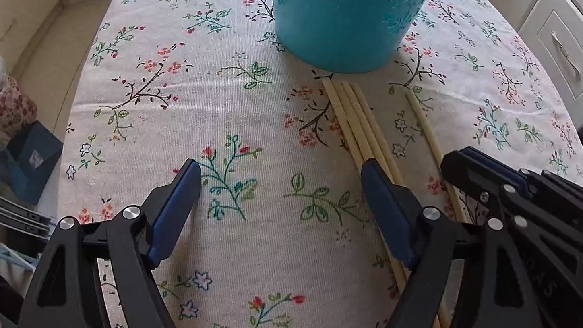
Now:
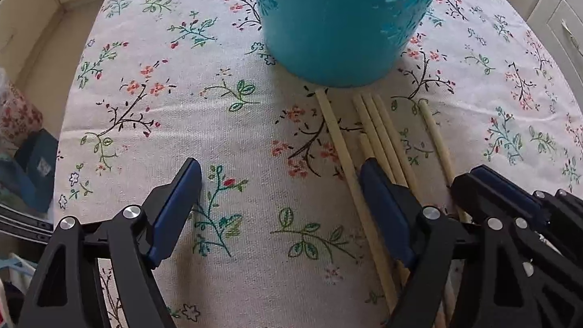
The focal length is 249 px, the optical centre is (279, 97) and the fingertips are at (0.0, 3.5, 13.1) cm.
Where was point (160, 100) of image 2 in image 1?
[177, 77]
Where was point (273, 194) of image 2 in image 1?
[286, 160]
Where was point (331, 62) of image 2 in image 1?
[338, 48]
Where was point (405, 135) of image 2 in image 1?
[402, 115]
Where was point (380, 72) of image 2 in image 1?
[379, 62]
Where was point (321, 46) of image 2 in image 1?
[330, 33]
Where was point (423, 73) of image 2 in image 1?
[417, 66]
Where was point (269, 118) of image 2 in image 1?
[281, 95]
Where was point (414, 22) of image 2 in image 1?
[410, 15]
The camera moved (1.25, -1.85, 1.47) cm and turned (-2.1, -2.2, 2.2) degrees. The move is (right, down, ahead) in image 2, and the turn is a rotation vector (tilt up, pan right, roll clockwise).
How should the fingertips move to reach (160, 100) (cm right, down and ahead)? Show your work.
Match in image 1: (177, 77)
Lens distortion: small
With the camera's turn undone = (177, 77) rotated by (2.1, 2.2, -2.2) degrees = (187, 72)
Shift in y = 72 - 100 = -28 px
Pixels from centre = 72 - 97 = -25 px
Depth = (focal length * move down - pixels from centre * move ahead) / shift = (249 * (-1.85) - (-25) * 1.47) / (-28) = (-460.65 - (-36.75)) / (-28) = -423.9 / (-28) = 15.1 cm
Right of the camera ~ -7.9 cm
Down from the camera ~ 0.2 cm
Offset = (right, down, depth) - fingertips = (-7.9, 0.2, 15.1) - (0.0, 3.5, 13.1) = (-7.9, -3.3, 2.0) cm
Between the fingers? no
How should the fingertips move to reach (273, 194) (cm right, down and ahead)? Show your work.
Match in image 1: (286, 160)
Lens distortion: small
With the camera's turn undone = (286, 160) rotated by (2.1, 2.2, -2.2) degrees = (298, 150)
Shift in y = 150 - 194 = -44 px
Pixels from centre = 150 - 97 = 53 px
Depth = (focal length * move down - pixels from centre * move ahead) / shift = (249 * (-1.85) - 53 * 1.47) / (-44) = (-460.65 - 77.91) / (-44) = -538.56 / (-44) = 12.2 cm
Right of the camera ~ -0.3 cm
Down from the camera ~ 5.0 cm
Offset = (right, down, depth) - fingertips = (-0.3, 5.0, 12.2) - (0.0, 3.5, 13.1) = (-0.3, 1.5, -0.9) cm
Between the fingers? maybe
